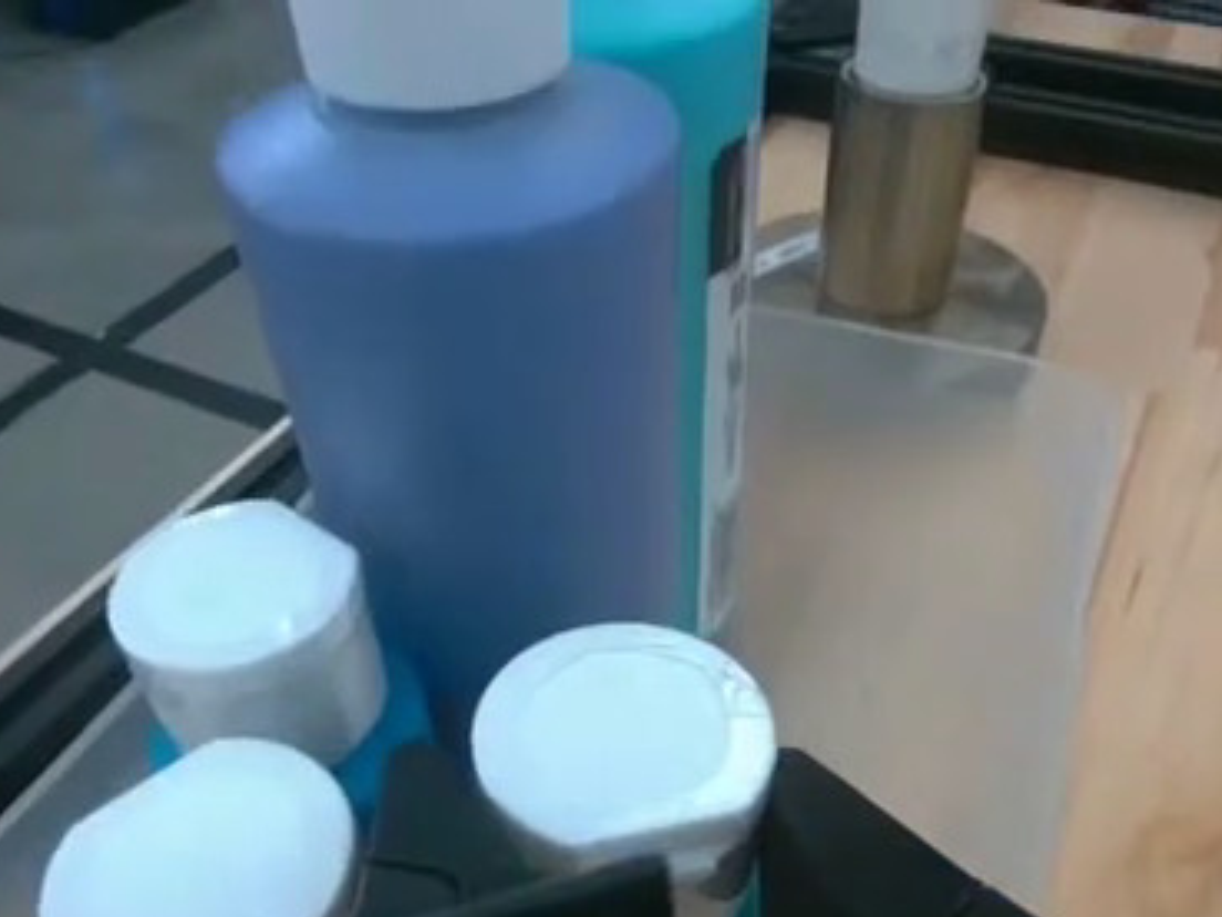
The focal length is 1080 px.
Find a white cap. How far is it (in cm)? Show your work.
Pixel: (406, 54)
Edge pixels: (300, 56), (569, 56)
Apparent size = 569 - 300 = 269 px
Real size ≈ 2.5 cm
Distance from the camera = focal length × real size / apparent size = 1080 × 2.5 / 269 = 10.0 cm
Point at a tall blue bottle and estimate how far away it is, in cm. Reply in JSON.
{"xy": [449, 177], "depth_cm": 10.0}
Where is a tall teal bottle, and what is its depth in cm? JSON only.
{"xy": [679, 61], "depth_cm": 13.6}
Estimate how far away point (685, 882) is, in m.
0.088
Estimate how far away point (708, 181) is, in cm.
14.8
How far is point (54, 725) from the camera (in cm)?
21.1
